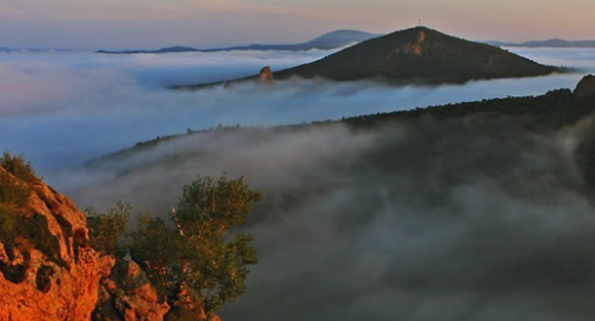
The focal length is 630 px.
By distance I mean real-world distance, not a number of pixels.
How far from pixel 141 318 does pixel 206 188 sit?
44.9 ft

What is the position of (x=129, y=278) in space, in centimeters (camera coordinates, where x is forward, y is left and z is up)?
(3200, 807, -554)

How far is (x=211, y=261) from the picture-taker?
37183mm

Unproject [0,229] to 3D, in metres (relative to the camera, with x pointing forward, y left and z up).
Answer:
(23.08, 10.14, -2.26)

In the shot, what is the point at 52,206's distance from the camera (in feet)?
88.3

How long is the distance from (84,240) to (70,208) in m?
1.82

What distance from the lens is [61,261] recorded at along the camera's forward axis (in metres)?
24.8

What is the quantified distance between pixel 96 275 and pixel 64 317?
317 cm

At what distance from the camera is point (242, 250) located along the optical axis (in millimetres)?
41332

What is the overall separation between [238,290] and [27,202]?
54.3 ft

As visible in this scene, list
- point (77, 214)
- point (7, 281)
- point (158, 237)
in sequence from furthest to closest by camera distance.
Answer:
point (158, 237)
point (77, 214)
point (7, 281)

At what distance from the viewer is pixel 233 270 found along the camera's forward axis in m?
38.3

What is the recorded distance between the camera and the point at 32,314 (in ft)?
75.1

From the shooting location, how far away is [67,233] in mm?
26453

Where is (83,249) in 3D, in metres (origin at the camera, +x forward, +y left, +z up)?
(27.01, 8.63, -3.49)

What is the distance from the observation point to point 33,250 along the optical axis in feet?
77.7

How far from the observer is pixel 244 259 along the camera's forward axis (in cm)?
4105

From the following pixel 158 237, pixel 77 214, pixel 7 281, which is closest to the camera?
pixel 7 281

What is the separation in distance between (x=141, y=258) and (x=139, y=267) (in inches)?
158

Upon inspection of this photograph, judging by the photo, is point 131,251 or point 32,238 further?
point 131,251

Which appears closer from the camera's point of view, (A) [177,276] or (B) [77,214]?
(B) [77,214]

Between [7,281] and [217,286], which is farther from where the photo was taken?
[217,286]

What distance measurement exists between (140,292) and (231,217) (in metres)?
11.2
